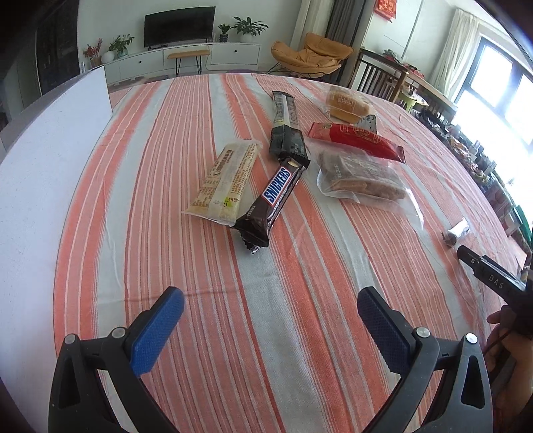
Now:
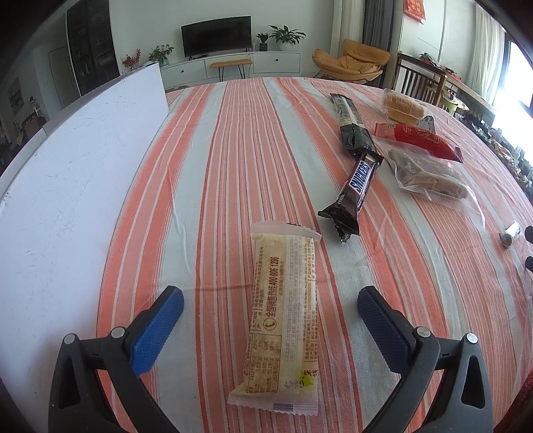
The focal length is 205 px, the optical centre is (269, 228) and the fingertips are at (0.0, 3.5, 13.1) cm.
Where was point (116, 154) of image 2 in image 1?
[57, 172]
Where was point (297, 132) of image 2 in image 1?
[227, 136]
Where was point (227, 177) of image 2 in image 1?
[153, 188]
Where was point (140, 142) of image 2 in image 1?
[80, 153]
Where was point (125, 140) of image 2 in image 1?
[66, 155]
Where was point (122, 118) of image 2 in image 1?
[62, 134]
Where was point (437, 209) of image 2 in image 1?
[368, 212]
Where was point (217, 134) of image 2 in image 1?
[151, 141]
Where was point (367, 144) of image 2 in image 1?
[296, 146]
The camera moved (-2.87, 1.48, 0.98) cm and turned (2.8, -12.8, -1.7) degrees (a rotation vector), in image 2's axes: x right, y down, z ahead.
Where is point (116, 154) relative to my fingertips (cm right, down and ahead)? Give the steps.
In image 1: (57, 172)
Lens distortion: too large to triangulate
Depth ~ 14.2 cm
Right of the camera ~ -14.2 cm
Down from the camera ~ -6.9 cm
Offset = (right, down, depth) - fingertips = (-14.2, -6.9, 14.2) - (0.0, 3.5, 13.1) = (-14.2, -10.4, 1.1) cm
Would the fingertips close on that exact spot? no
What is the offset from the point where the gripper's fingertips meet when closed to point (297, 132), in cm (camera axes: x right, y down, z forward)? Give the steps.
In image 1: (227, 136)
Lens distortion: too large to triangulate
Depth ~ 22.1 cm
Right of the camera ~ 3.4 cm
Down from the camera ~ -11.3 cm
Offset = (right, down, depth) - fingertips = (3.4, -11.3, 22.1) - (0.0, 3.5, 13.1) = (3.4, -14.8, 9.0) cm
Would the fingertips close on that exact spot? no
